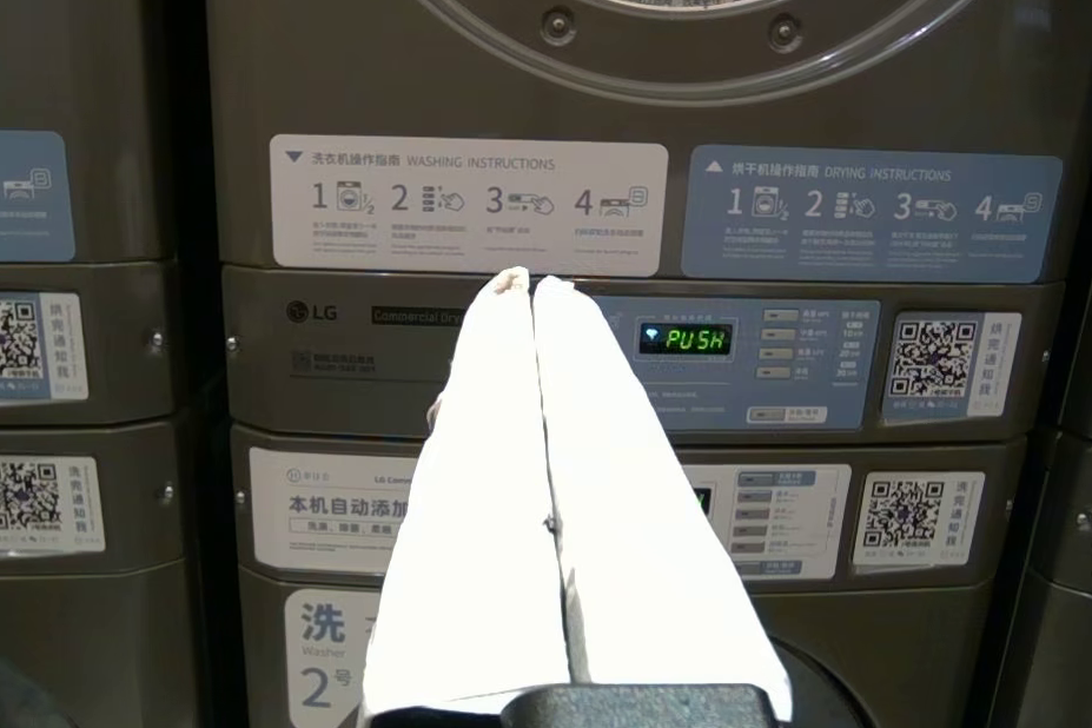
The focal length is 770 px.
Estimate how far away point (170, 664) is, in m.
0.691
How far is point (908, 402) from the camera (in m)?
0.610
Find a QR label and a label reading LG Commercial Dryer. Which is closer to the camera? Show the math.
QR label: pixel (38, 489), depth ≈ 62.7 cm
Label reading LG Commercial Dryer: pixel (389, 204), depth ≈ 56.1 cm
Depths: 56.1 < 62.7
Closer: label reading LG Commercial Dryer
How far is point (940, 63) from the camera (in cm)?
54.4
